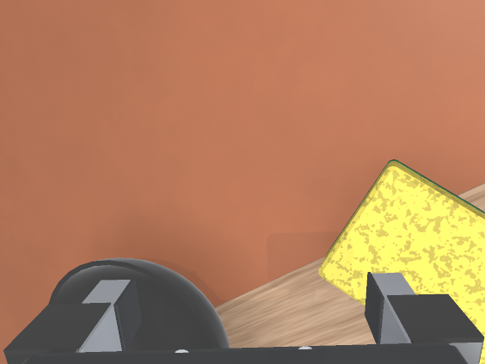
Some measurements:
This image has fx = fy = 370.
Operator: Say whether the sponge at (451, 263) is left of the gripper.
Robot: no
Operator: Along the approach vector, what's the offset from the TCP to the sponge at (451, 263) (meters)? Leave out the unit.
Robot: 0.013
